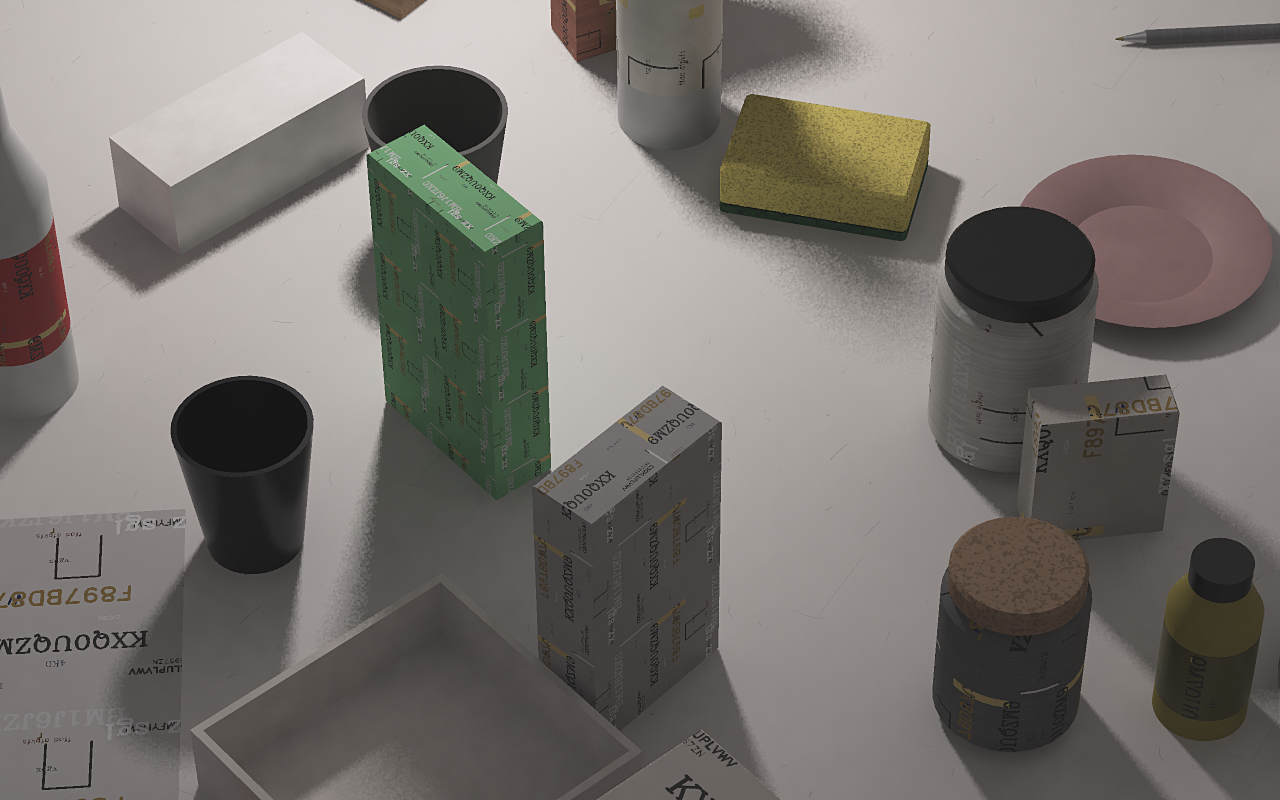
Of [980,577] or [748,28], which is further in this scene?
[748,28]

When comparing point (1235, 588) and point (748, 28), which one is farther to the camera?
point (748, 28)

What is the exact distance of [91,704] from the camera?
1.729m

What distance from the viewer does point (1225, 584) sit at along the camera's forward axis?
1.642 metres

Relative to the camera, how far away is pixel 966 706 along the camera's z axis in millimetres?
1686

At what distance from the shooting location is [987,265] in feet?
5.812

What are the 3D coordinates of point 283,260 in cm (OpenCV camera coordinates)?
(-19.9, -7.8, 195.9)

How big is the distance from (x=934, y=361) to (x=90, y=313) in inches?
18.39

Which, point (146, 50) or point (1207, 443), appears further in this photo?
point (146, 50)

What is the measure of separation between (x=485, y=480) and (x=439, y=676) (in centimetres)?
13.0

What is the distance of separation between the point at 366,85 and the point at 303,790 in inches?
20.94

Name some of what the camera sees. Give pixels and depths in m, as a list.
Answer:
- plate [1161,237]: 1.963 m

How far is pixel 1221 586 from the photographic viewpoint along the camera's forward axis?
1643mm

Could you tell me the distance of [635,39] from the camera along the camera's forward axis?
77.78 inches

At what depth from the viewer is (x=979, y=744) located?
1699 mm

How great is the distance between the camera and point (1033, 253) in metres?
1.778

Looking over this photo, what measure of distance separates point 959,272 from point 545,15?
0.441 m

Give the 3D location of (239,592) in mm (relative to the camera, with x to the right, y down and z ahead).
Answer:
(-203, 98, 1782)
